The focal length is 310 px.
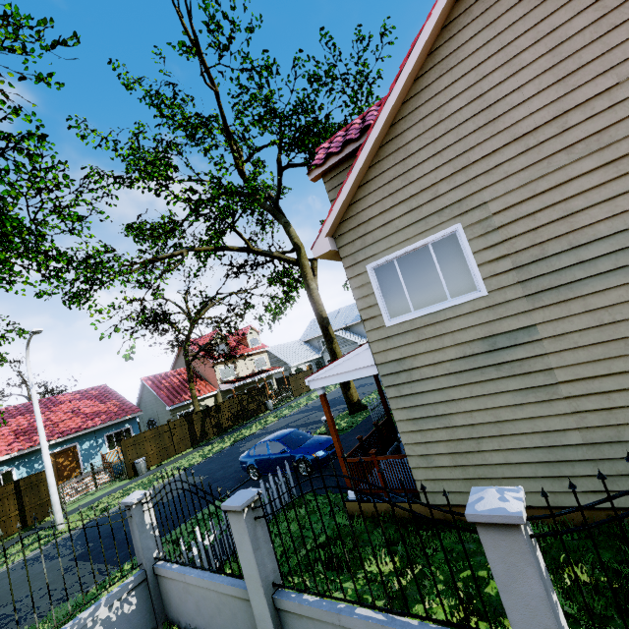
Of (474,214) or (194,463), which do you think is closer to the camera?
(474,214)

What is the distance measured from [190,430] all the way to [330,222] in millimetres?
22694

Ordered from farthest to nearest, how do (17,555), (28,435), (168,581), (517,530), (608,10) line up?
(28,435)
(17,555)
(168,581)
(608,10)
(517,530)

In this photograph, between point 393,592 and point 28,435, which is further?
point 28,435

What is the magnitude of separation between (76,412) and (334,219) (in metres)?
27.1

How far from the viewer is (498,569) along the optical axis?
261cm

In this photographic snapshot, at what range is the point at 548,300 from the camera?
5.12 meters

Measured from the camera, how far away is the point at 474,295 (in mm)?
5719

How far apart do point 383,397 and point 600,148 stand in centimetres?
802

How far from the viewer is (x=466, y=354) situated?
586 cm

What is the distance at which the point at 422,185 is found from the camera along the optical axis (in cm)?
607

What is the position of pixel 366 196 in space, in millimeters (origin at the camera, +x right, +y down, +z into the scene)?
(1104, -2534, 6730)

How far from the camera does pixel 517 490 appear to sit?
274 cm

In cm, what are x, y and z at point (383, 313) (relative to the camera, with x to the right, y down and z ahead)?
(148, -3, 670)

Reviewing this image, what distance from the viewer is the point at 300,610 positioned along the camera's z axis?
13.3 feet

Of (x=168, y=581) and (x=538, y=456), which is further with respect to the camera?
(x=168, y=581)

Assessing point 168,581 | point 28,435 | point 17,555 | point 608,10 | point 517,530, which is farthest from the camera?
point 28,435

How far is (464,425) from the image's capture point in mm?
5992

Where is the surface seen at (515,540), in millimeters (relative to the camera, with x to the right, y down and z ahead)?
(1616, 1814, 2529)

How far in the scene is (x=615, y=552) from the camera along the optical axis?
4508 millimetres

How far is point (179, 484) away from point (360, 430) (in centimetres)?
955

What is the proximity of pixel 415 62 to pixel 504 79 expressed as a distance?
157cm

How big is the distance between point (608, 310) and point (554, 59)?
12.9ft
